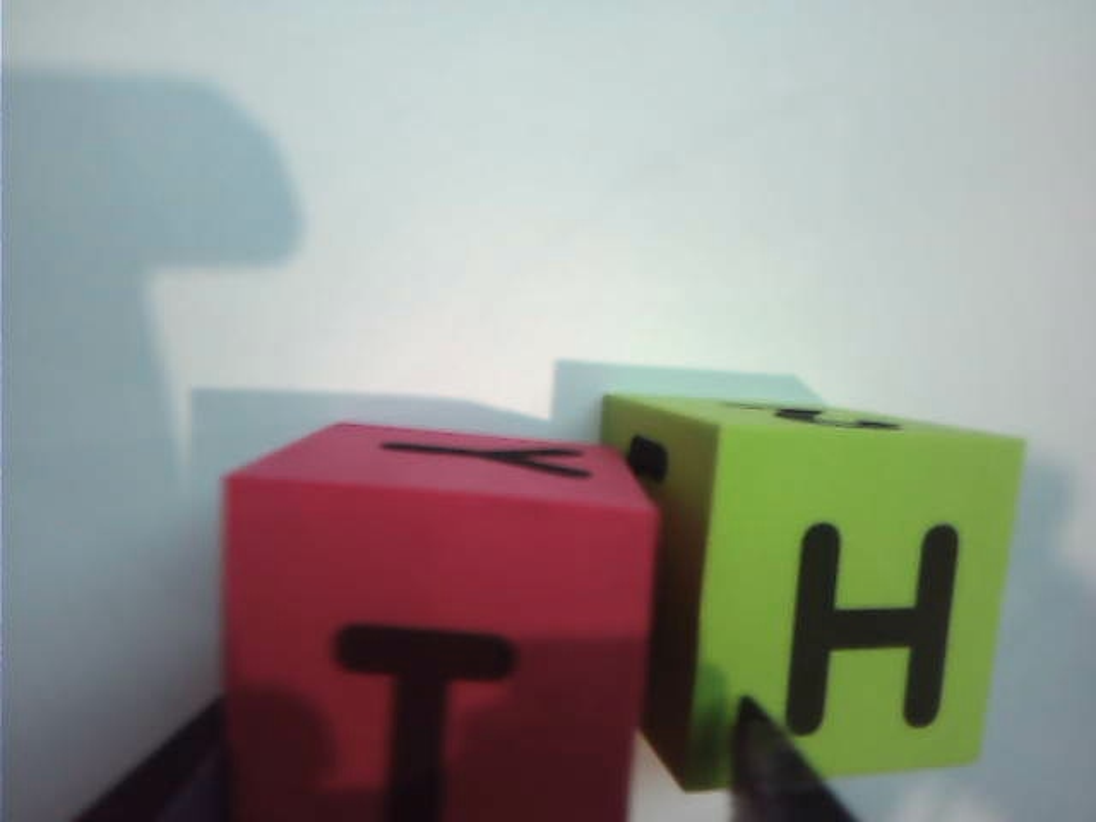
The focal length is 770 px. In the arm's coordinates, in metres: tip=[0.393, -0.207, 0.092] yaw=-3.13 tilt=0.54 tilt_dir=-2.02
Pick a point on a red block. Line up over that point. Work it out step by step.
Red block: at (439, 591)
Spot straight below the gripper: (486, 724)
Gap right in the picture ≈ -0.007 m
Gap up in the picture ≈ 0.018 m
Picture right, in the arm's axes = (cos(yaw), sin(yaw)) = (cos(-3.13), sin(-3.13)) = (-1.000, -0.012)
Picture up, in the arm's axes = (-sin(yaw), cos(yaw)) = (0.012, -1.000)
Move = gap right × picture right + gap up × picture up = -0.007 × (-1.000, -0.012) + 0.018 × (0.012, -1.000) = (0.007, -0.018) m
Goal = tip + move = (0.393, -0.207) + (0.007, -0.018) = (0.400, -0.225) m
Distance to move = √(0.007² + (-0.018)²) = 0.019 m
Lined up before the move (within 0.02 m)? 0.019 < 0.02, so yes
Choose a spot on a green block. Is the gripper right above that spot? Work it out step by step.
Green block: at (834, 548)
Spot straight below the gripper: (486, 724)
Gap right in the picture ≈ 0.048 m
Gap up in the picture ≈ 0.019 m
Picture right, in the arm's axes = (cos(yaw), sin(yaw)) = (cos(-3.13), sin(-3.13)) = (-1.000, -0.012)
Picture up, in the arm's axes = (-sin(yaw), cos(yaw)) = (0.012, -1.000)
Move = gap right × picture right + gap up × picture up = 0.048 × (-1.000, -0.012) + 0.019 × (0.012, -1.000) = (-0.048, -0.020) m
Goal = tip + move = (0.393, -0.207) + (-0.048, -0.020) = (0.345, -0.227) m
Distance to move = √((-0.048)² + (-0.020)²) = 0.052 m
Lined up (within 0.02 m)? 0.052 ≥ 0.02, so no
